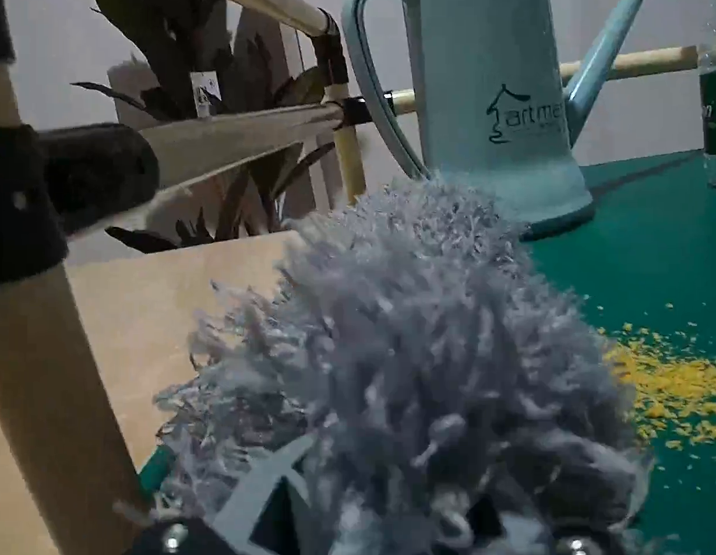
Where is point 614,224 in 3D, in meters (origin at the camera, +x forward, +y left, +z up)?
(0.397, -0.186, 0.038)

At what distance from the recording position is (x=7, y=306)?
0.402 ft

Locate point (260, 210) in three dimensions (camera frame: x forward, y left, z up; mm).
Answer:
(1491, 259, 177)

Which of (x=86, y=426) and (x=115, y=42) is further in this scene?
(x=115, y=42)

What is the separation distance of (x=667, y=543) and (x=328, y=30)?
0.597 meters

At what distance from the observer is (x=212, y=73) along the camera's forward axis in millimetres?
1325

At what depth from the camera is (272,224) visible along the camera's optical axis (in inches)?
60.19

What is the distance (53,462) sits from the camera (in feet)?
0.437

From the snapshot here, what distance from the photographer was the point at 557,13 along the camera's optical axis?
148.7 cm

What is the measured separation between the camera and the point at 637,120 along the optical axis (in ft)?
4.607

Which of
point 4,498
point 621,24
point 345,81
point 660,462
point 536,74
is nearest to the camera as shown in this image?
point 660,462

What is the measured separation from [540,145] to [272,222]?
119.1cm

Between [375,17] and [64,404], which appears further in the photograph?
[375,17]

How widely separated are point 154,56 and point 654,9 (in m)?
1.222

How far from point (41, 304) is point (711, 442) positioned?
18.6 cm

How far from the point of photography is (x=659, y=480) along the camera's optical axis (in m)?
0.148

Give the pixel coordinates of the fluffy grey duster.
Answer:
(409, 359)

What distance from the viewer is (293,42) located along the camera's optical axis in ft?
5.040
